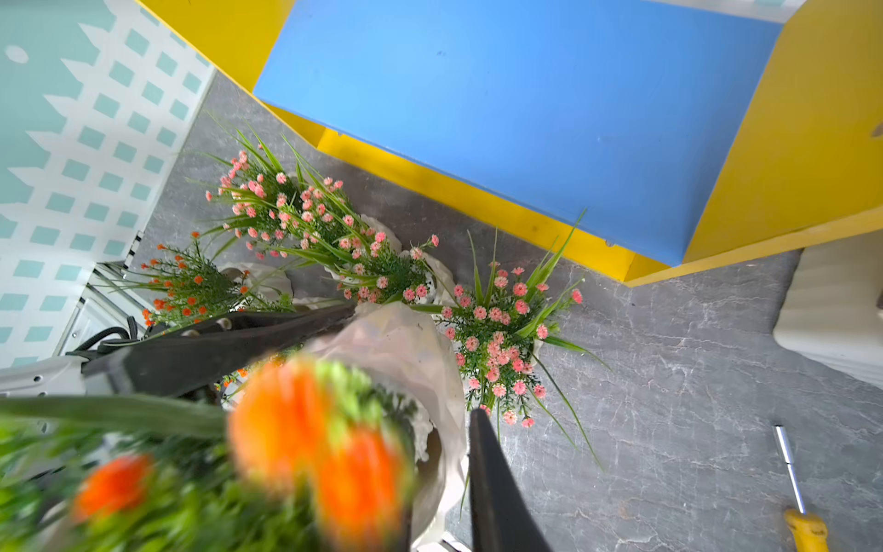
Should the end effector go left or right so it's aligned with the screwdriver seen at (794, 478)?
right
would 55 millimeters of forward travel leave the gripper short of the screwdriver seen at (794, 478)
yep
